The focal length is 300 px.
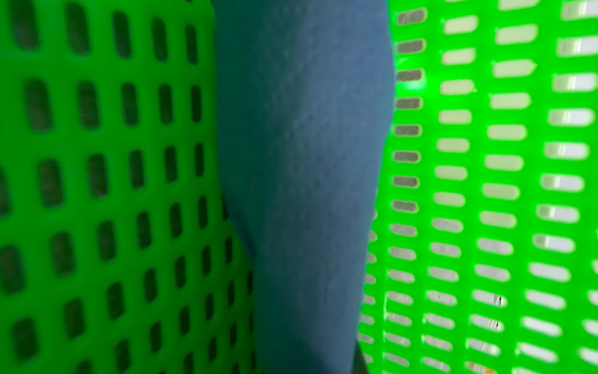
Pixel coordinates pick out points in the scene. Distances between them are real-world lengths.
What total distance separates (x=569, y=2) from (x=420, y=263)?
0.252 feet

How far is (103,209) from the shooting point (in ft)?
0.20

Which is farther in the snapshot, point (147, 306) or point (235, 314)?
point (235, 314)

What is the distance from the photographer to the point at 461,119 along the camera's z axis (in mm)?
79

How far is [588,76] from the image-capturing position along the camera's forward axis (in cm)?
7.4

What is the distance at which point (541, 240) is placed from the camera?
2.88 inches

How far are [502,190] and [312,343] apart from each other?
0.06 metres

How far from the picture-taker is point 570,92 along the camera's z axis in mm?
77

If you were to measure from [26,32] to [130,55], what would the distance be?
0.02 m

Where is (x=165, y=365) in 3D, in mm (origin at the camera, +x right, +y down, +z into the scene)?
(-33, 42, 79)

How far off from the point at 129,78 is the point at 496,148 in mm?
88

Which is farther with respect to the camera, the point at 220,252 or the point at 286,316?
the point at 220,252

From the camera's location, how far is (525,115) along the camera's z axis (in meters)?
0.07

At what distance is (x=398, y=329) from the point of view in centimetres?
10.8

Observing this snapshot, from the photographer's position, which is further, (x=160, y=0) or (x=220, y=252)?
(x=220, y=252)

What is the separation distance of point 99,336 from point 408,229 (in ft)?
0.28

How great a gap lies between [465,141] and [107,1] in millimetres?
88

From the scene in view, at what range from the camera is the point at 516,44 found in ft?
0.26

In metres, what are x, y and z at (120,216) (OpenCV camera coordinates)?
(-0.038, 0.006, 0.065)

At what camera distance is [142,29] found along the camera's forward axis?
0.06 m

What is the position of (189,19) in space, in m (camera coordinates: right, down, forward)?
(-0.026, -0.037, 0.069)
